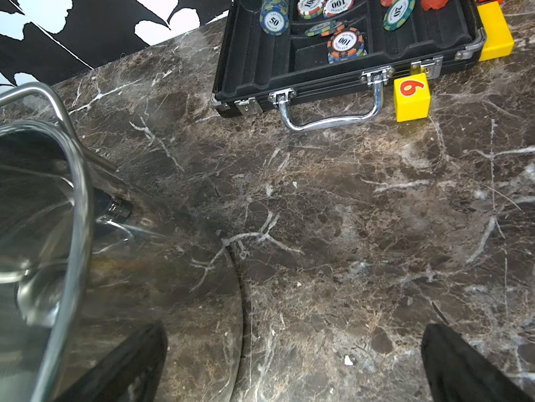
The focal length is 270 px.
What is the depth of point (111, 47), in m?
0.538
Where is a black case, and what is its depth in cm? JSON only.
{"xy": [266, 64], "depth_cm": 33.6}
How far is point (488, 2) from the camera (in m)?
0.269
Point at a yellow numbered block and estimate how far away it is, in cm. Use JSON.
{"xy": [410, 87], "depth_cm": 23.7}
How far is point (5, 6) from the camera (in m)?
0.469
